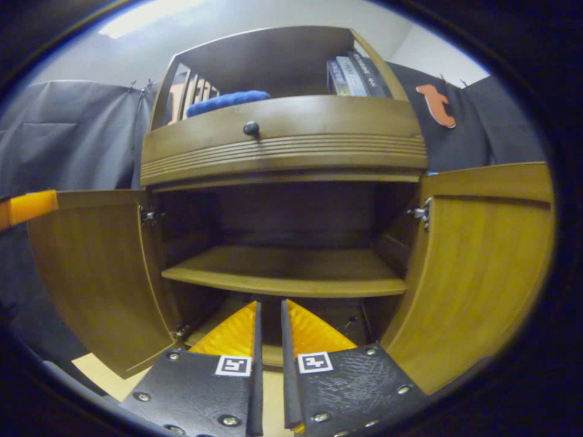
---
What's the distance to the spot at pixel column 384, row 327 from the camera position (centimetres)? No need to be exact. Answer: 33cm
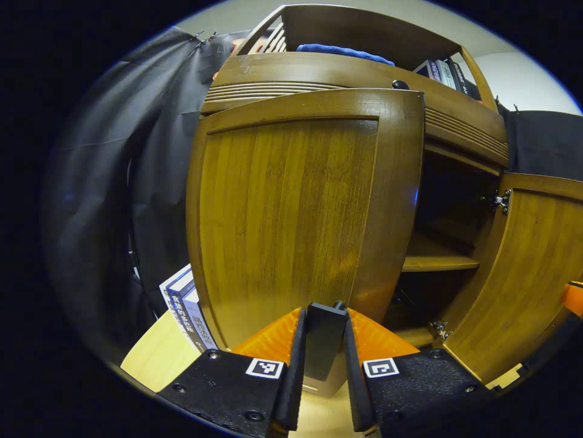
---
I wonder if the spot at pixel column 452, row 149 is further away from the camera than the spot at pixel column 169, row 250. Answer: nope
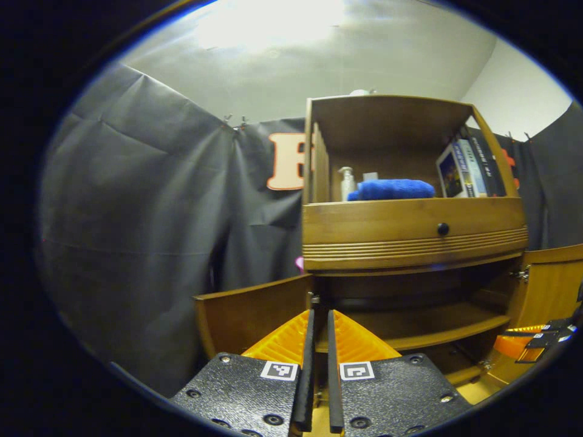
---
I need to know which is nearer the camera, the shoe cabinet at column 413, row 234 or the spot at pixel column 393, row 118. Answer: the shoe cabinet at column 413, row 234
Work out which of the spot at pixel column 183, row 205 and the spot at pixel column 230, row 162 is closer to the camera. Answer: the spot at pixel column 183, row 205
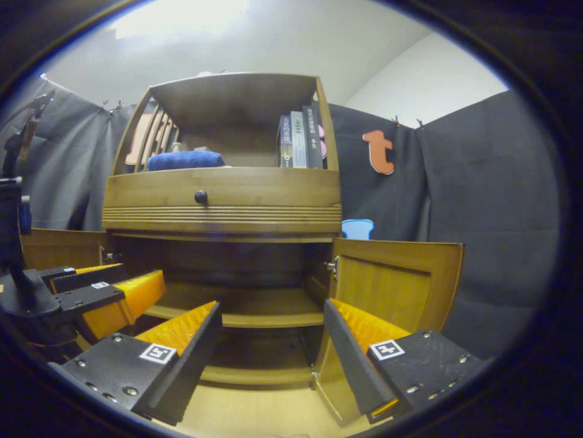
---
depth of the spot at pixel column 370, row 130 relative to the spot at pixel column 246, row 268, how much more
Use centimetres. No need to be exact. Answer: 31cm
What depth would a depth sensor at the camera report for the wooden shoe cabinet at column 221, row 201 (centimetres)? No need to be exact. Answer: 32cm
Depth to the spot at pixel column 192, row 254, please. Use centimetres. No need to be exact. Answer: 56cm
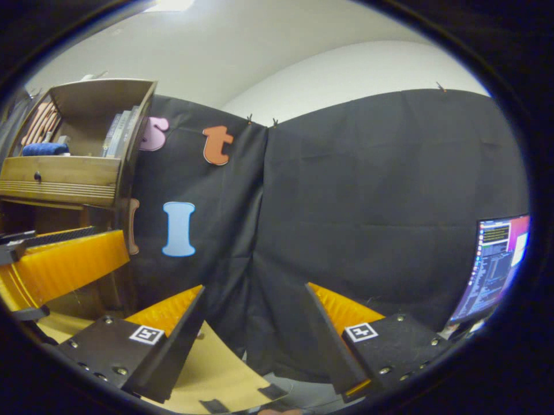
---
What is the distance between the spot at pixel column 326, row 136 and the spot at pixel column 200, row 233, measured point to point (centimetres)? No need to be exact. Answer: 87cm
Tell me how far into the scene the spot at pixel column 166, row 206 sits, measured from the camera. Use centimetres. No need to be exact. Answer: 78cm
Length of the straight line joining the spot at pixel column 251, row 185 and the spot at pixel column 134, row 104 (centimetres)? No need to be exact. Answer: 81cm
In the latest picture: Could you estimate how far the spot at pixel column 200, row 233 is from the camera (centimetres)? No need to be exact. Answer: 88cm
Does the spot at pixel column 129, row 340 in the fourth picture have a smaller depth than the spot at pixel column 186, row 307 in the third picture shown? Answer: yep
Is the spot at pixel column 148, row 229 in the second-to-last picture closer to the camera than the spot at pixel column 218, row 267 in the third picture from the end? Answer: yep
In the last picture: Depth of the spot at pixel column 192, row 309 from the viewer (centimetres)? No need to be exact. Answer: 10cm
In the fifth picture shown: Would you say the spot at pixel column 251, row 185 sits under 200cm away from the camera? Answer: yep
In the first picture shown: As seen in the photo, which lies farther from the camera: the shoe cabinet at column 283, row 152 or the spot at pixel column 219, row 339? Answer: the shoe cabinet at column 283, row 152
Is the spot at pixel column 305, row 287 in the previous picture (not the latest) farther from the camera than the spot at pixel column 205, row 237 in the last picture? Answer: nope
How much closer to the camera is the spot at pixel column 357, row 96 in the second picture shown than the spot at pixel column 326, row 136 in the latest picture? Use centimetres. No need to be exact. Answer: 76cm
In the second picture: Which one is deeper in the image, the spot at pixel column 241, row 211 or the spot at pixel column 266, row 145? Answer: the spot at pixel column 241, row 211
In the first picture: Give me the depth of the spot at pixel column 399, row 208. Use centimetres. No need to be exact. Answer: 34cm
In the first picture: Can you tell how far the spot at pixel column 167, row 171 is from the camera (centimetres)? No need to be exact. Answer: 28cm
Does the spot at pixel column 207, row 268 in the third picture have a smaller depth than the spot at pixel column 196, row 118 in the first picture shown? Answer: nope
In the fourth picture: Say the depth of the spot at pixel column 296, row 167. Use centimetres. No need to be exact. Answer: 49cm
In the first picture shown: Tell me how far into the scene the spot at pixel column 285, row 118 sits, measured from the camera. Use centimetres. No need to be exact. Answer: 25cm
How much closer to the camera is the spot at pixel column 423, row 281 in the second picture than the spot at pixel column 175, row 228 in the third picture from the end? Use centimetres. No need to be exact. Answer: 8cm
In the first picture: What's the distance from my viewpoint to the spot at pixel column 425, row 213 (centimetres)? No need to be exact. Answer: 23cm
